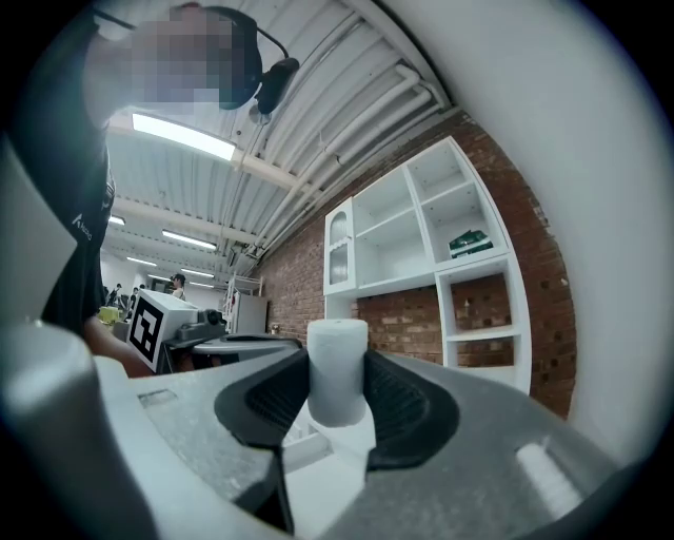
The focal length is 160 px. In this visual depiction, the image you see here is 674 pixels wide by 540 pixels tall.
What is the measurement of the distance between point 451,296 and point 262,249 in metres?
3.40

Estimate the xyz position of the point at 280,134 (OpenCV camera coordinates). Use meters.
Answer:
(-0.666, -1.524, 1.429)

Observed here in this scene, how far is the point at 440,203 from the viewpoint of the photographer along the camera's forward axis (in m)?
0.66

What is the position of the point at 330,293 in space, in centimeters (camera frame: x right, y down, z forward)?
(-6.3, 16.7, 106.3)

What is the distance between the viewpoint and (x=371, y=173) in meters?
1.51

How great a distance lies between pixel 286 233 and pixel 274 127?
177.2cm

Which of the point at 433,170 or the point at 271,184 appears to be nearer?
the point at 433,170

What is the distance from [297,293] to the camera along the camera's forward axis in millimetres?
2175

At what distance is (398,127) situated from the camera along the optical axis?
3.457 feet

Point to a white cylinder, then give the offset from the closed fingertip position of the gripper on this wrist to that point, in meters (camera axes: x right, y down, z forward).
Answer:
[338, 369], offset (0.006, 0.012, -0.013)

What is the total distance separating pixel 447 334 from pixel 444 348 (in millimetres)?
52

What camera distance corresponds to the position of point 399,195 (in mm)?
1045

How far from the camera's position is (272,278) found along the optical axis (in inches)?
123.19

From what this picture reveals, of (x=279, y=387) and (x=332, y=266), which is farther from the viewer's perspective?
(x=332, y=266)

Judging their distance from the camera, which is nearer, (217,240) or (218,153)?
(218,153)

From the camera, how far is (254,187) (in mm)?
2191

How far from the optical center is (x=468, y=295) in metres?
0.71

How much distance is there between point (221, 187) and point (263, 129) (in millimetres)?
1343
